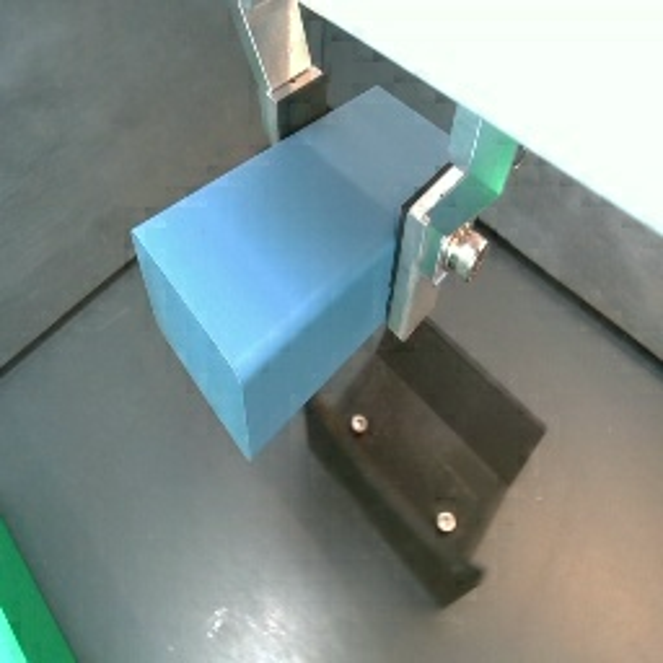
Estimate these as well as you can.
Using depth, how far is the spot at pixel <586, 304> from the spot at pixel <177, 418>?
34.7 centimetres.
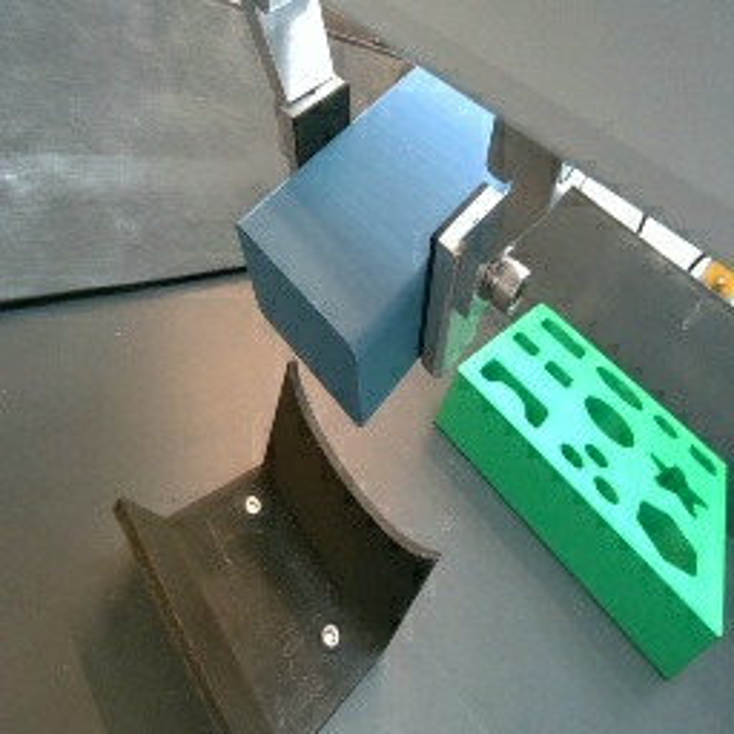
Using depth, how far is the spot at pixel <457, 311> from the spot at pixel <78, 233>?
33.1 centimetres.
